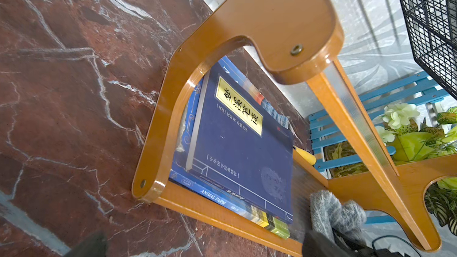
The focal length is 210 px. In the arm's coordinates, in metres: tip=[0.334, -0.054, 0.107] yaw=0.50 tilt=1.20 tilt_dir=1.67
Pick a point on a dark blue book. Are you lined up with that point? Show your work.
Dark blue book: at (239, 155)
Where the gripper would land, going straight down: (112, 252)
Offset right in the picture ≈ 0.102 m
Offset up in the picture ≈ 0.089 m
Picture right, in the arm's axes = (cos(yaw), sin(yaw)) = (cos(0.50), sin(0.50)) = (0.878, 0.479)
Picture up, in the arm's axes = (-sin(yaw), cos(yaw)) = (-0.479, 0.878)
Move = offset right * picture right + offset up * picture up = 0.102 * (0.878, 0.479) + 0.089 * (-0.479, 0.878) = (0.047, 0.127) m
Target = tip + move = (0.334, -0.054) + (0.047, 0.127) = (0.381, 0.073) m
Length of the move = sqrt(0.047^2 + 0.127^2) = 0.135 m
Lined up (within 0.02 m)? 0.135 >= 0.02, so no
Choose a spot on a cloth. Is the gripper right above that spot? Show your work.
Cloth: at (345, 218)
Where the gripper would land, going straight down: (112, 252)
Offset right in the picture ≈ 0.424 m
Offset up in the picture ≈ 0.063 m
Picture right, in the arm's axes = (cos(yaw), sin(yaw)) = (cos(0.50), sin(0.50)) = (0.878, 0.479)
Picture up, in the arm's axes = (-sin(yaw), cos(yaw)) = (-0.479, 0.878)
Move = offset right * picture right + offset up * picture up = 0.424 * (0.878, 0.479) + 0.063 * (-0.479, 0.878) = (0.342, 0.258) m
Target = tip + move = (0.334, -0.054) + (0.342, 0.258) = (0.676, 0.204) m
Length of the move = sqrt(0.342^2 + 0.258^2) = 0.428 m
Lined up (within 0.02 m)? 0.428 >= 0.02, so no
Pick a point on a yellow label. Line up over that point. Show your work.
Yellow label: at (227, 94)
Where the gripper would land, going straight down: (112, 252)
Offset right in the picture ≈ 0.078 m
Offset up in the picture ≈ 0.153 m
Picture right, in the arm's axes = (cos(yaw), sin(yaw)) = (cos(0.50), sin(0.50)) = (0.878, 0.479)
Picture up, in the arm's axes = (-sin(yaw), cos(yaw)) = (-0.479, 0.878)
Move = offset right * picture right + offset up * picture up = 0.078 * (0.878, 0.479) + 0.153 * (-0.479, 0.878) = (-0.005, 0.172) m
Target = tip + move = (0.334, -0.054) + (-0.005, 0.172) = (0.329, 0.118) m
Length of the move = sqrt((-0.005)^2 + 0.172^2) = 0.172 m
Lined up to begin with (within 0.02 m)? 0.172 >= 0.02, so no
